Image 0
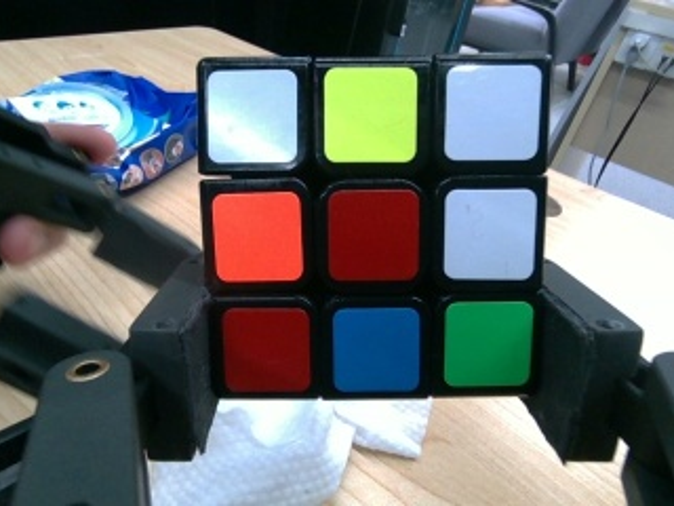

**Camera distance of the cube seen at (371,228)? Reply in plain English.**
From the viewpoint of this photo, the cube seen at (371,228) is 0.079m away.

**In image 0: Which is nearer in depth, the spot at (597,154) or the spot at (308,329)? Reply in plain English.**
Of the spot at (597,154) and the spot at (308,329), nearest the camera position is the spot at (308,329).

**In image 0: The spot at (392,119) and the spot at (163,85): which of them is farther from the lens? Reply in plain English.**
Between the spot at (392,119) and the spot at (163,85), the greater distance from the camera belongs to the spot at (163,85).

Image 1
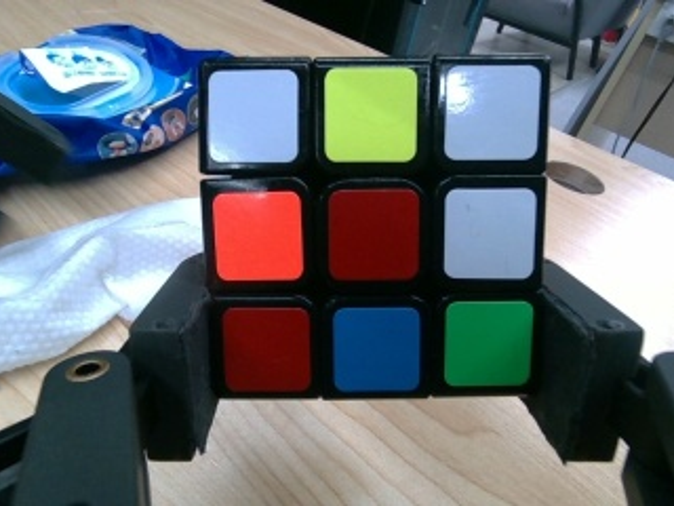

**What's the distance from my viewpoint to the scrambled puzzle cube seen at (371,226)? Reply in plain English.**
The distance between the lens and the scrambled puzzle cube seen at (371,226) is 0.077m.

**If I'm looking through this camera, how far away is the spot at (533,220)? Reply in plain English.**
The spot at (533,220) lies at roughly 0.078m from the camera.

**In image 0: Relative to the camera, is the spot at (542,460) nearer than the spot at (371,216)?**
No

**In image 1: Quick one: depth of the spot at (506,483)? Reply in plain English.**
The image puts the spot at (506,483) at a depth of 0.169m.

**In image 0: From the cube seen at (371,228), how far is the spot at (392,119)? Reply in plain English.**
The distance from the cube seen at (371,228) to the spot at (392,119) is 0.019m.

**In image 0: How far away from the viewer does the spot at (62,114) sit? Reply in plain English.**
The distance from the camera to the spot at (62,114) is 0.299m.

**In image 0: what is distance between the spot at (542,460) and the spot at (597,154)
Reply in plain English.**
distance from the spot at (542,460) to the spot at (597,154) is roughly 1.475m

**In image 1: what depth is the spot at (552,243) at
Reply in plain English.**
The depth of the spot at (552,243) is 0.294m.

